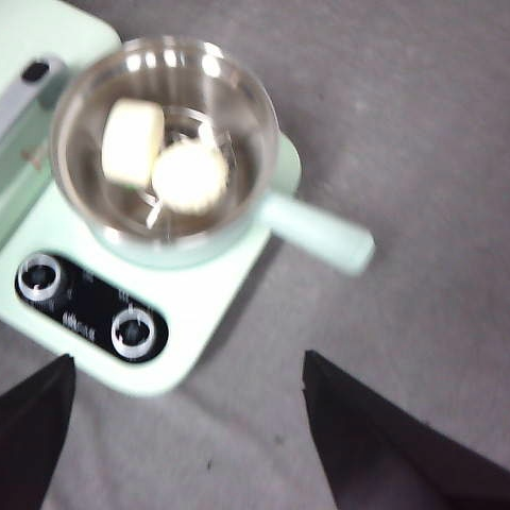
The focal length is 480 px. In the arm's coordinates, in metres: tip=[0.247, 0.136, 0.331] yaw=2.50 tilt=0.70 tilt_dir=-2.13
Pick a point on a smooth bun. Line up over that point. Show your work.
Smooth bun: at (131, 140)
Spot straight below the gripper: (210, 403)
Error right in the picture ≈ -0.052 m
Error up in the picture ≈ 0.172 m
Picture right, in the arm's axes = (cos(yaw), sin(yaw)) = (cos(2.50), sin(2.50)) = (-0.801, 0.598)
Picture up, in the arm's axes = (-sin(yaw), cos(yaw)) = (-0.598, -0.801)
Move = error right · picture right + error up · picture up = -0.052 · (-0.801, 0.598) + 0.172 · (-0.598, -0.801) = (-0.061, -0.169) m
Target = tip + move = (0.247, 0.136) + (-0.061, -0.169) = (0.186, -0.033) m
Distance to move = √((-0.061)² + (-0.169)²) = 0.180 m
Lined up already (within 0.02 m)? 0.180 ≥ 0.02, so no
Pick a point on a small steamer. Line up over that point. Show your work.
Small steamer: at (249, 101)
Spot straight below the gripper: (210, 403)
Error right in the picture ≈ 0.029 m
Error up in the picture ≈ 0.184 m
Picture right, in the arm's axes = (cos(yaw), sin(yaw)) = (cos(2.50), sin(2.50)) = (-0.801, 0.598)
Picture up, in the arm's axes = (-sin(yaw), cos(yaw)) = (-0.598, -0.801)
Move = error right · picture right + error up · picture up = 0.029 · (-0.801, 0.598) + 0.184 · (-0.598, -0.801) = (-0.133, -0.130) m
Target = tip + move = (0.247, 0.136) + (-0.133, -0.130) = (0.114, 0.006) m
Distance to move = √((-0.133)² + (-0.130)²) = 0.186 m
Lined up already (within 0.02 m)? 0.186 ≥ 0.02, so no
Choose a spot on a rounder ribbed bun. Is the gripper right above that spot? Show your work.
Rounder ribbed bun: at (190, 175)
Spot straight below the gripper: (210, 403)
Error right in the picture ≈ -0.011 m
Error up in the picture ≈ 0.147 m
Picture right, in the arm's axes = (cos(yaw), sin(yaw)) = (cos(2.50), sin(2.50)) = (-0.801, 0.598)
Picture up, in the arm's axes = (-sin(yaw), cos(yaw)) = (-0.598, -0.801)
Move = error right · picture right + error up · picture up = -0.011 · (-0.801, 0.598) + 0.147 · (-0.598, -0.801) = (-0.079, -0.124) m
Target = tip + move = (0.247, 0.136) + (-0.079, -0.124) = (0.168, 0.012) m
Distance to move = √((-0.079)² + (-0.124)²) = 0.147 m
Lined up (within 0.02 m)? 0.147 ≥ 0.02, so no
